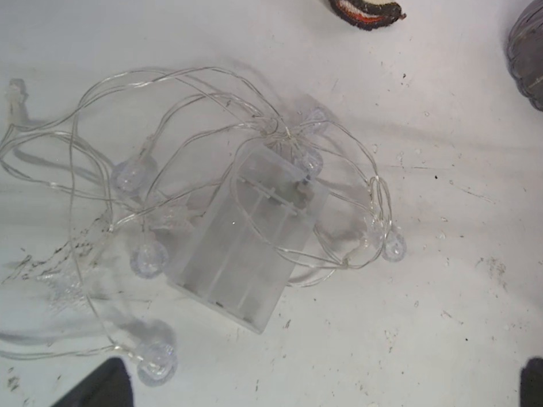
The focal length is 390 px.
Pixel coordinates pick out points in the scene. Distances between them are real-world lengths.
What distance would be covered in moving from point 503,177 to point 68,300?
0.276 metres

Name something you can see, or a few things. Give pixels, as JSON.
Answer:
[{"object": "string lights", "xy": [206, 210]}]

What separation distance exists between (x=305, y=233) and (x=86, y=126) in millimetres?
125

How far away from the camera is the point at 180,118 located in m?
0.222

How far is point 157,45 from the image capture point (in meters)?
0.227

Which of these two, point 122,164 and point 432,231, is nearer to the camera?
point 122,164

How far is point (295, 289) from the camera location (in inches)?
8.59

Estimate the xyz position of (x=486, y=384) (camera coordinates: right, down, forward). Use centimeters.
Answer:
(13.3, 10.4, 23.1)

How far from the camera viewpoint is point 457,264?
0.243 metres

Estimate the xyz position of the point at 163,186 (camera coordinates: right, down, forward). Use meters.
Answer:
(-0.054, -0.010, 0.213)

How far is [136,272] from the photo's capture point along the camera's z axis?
0.203 meters

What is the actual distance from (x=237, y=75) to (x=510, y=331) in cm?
23.3

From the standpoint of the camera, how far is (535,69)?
0.267 m

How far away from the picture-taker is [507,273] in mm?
250

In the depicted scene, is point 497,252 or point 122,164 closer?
point 122,164

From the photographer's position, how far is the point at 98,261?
0.201 meters

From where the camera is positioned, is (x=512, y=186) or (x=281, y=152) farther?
(x=512, y=186)
